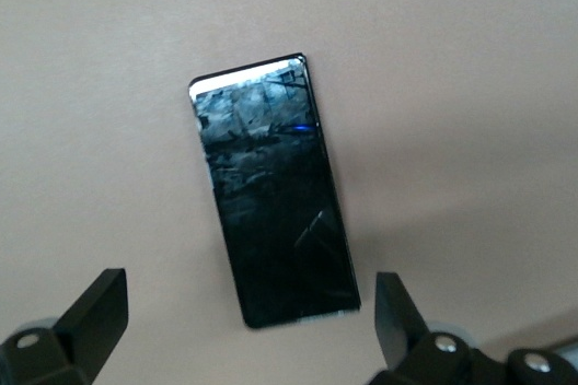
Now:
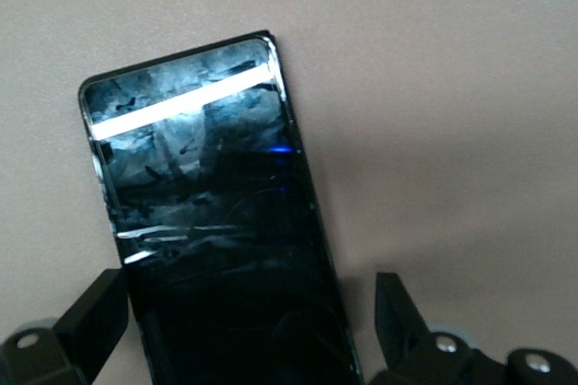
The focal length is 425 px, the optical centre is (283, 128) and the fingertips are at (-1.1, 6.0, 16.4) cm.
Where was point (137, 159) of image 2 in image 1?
[223, 126]
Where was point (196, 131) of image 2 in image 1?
[258, 111]
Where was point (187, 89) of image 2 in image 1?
[254, 86]
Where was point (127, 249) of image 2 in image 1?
[216, 179]
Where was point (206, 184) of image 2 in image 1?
[263, 141]
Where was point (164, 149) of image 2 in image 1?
[239, 120]
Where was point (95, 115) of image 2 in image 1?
[199, 100]
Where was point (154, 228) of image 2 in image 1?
[233, 167]
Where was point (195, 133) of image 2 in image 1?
[257, 112]
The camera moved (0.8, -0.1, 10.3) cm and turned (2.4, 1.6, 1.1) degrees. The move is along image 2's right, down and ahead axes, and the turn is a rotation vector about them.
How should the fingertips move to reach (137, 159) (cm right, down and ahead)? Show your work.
Same point in image 1: (223, 126)
Lens distortion: small
With the camera's turn undone = (223, 126) rotated by (-2.4, -1.6, -1.1) degrees = (211, 145)
Shift in x = 211 - 137 = 74 px
Pixels from centre = 211 - 283 = -72 px
Depth = (focal length * move right - pixels from centre * move ahead) / shift = (425 * 0.8 - (-72) * 10.3) / 74 = (340 - (-741.6)) / 74 = 1081.6 / 74 = 14.6 cm
Right of the camera = (x - centre x) * depth / focal length = (137 - 283) * 14.6 / 425 = -5.0 cm
Down from the camera = (y - centre y) * depth / focal length = (159 - 128) * 14.6 / 425 = 1.1 cm
Offset = (right, down, depth) - fingertips = (-5.0, 1.1, 14.6) - (-1.1, 6.0, 16.4) = (-3.9, -4.9, -1.8) cm
Between the fingers? no
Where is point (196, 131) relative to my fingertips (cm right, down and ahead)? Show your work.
Same point in image 1: (258, 111)
Lens distortion: small
With the camera's turn undone = (258, 111) rotated by (-2.4, -1.6, -1.1) degrees = (246, 129)
Shift in x = 246 - 196 = 50 px
Pixels from centre = 246 - 283 = -37 px
Depth = (focal length * move right - pixels from centre * move ahead) / shift = (425 * 0.8 - (-37) * 10.3) / 50 = (340 - (-381.1)) / 50 = 721.1 / 50 = 14.4 cm
Right of the camera = (x - centre x) * depth / focal length = (196 - 283) * 14.4 / 425 = -2.9 cm
Down from the camera = (y - centre y) * depth / focal length = (131 - 128) * 14.4 / 425 = 0.1 cm
Offset = (right, down, depth) - fingertips = (-2.9, 0.1, 14.4) - (-1.1, 6.0, 16.4) = (-1.8, -5.9, -2.0) cm
Between the fingers? no
